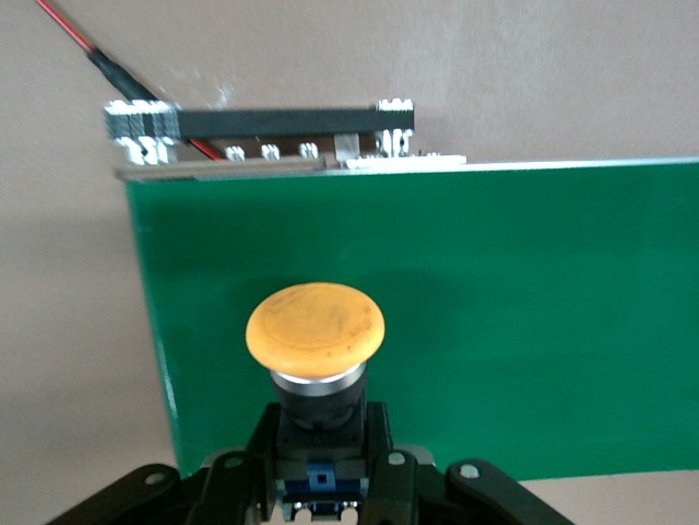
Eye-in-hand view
which is nearer, the surface at [168, 286] or the surface at [416, 144]

The surface at [168, 286]

Which is the far one, the surface at [549, 258] or the surface at [150, 436]?

The surface at [150, 436]

distance from camera to the surface at [549, 214]?

6.7 inches

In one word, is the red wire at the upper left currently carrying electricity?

Indeterminable

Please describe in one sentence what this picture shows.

A black gripper holds a button with a rounded yellow-orange cap over a flat green surface, with a black toothed belt on pulleys along its far edge and a plain beige-grey surface around it.

quick q: the yellow-capped button at pixel [316, 334] under 2 inches from the cam? (yes/no)

No

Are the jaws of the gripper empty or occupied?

Occupied

